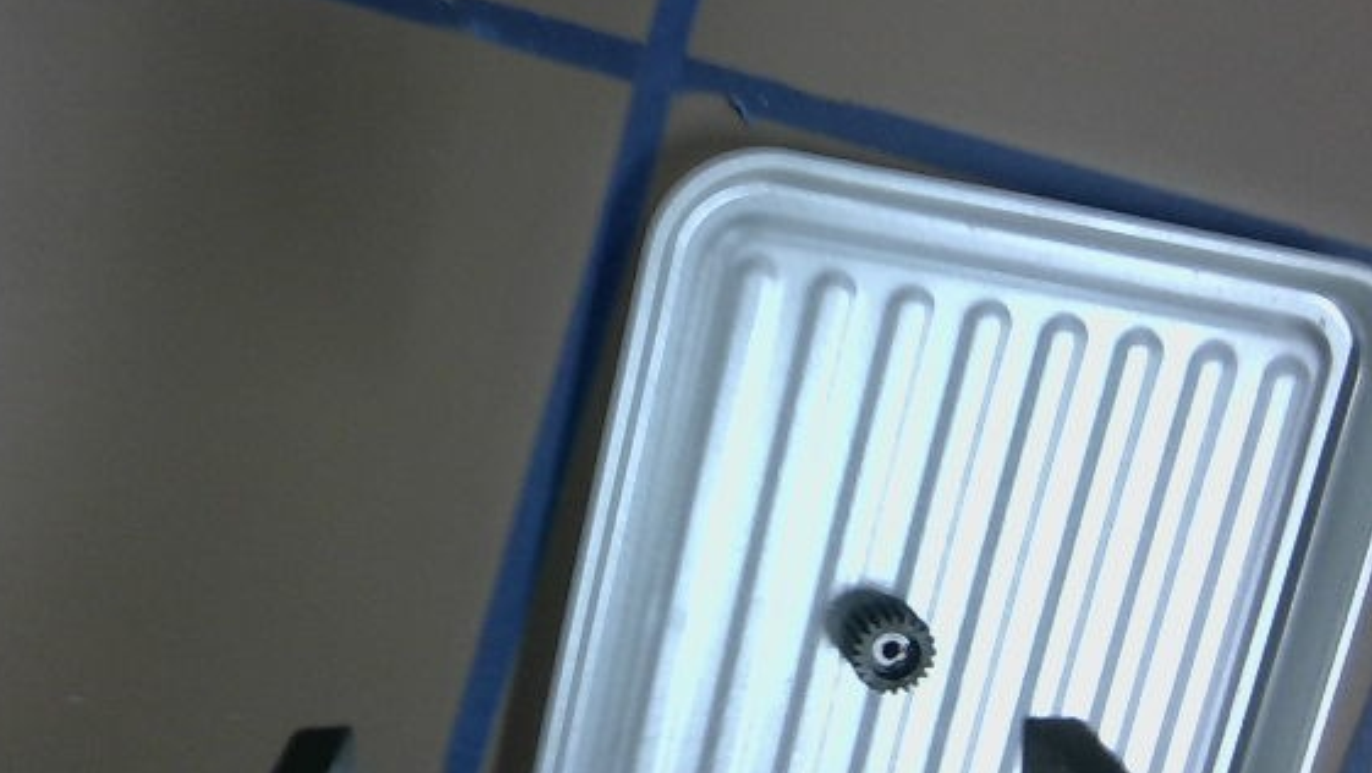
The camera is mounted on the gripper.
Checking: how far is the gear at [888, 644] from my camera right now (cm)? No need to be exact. 29 cm
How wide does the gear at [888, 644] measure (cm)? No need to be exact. 3 cm
